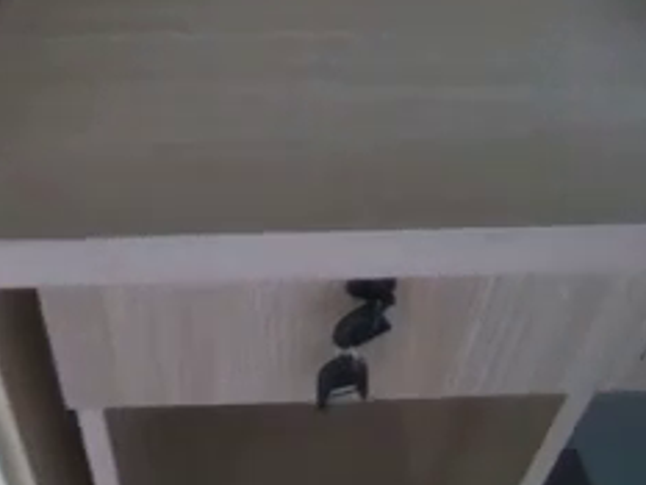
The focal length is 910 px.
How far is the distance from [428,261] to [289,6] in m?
0.165

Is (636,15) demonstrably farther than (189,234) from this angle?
Yes

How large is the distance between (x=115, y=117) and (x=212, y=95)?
0.046m

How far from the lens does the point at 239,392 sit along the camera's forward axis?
1.511 ft

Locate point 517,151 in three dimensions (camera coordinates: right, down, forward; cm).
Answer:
(8.3, -3.9, 40.8)

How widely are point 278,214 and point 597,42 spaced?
7.87 inches

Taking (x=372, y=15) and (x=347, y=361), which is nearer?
(x=347, y=361)

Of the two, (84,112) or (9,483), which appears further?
(9,483)

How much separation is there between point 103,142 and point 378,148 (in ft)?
0.395

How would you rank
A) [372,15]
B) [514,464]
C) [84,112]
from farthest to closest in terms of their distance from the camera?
[514,464] > [372,15] > [84,112]

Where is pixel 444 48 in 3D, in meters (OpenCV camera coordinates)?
(0.058, -0.094, 0.451)

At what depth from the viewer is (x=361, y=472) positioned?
3.035 feet

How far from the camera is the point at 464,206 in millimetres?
381

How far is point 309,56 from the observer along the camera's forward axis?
438 millimetres

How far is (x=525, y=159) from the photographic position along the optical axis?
15.91 inches

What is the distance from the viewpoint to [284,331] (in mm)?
423

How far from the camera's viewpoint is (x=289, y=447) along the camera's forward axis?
0.934 m

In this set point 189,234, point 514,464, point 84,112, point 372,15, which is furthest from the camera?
point 514,464

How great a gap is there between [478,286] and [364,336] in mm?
59

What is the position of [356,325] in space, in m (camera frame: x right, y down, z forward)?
(0.013, 0.037, 0.402)

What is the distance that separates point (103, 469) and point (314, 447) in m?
0.414

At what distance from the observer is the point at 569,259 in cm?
39.0

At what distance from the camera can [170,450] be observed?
916 millimetres
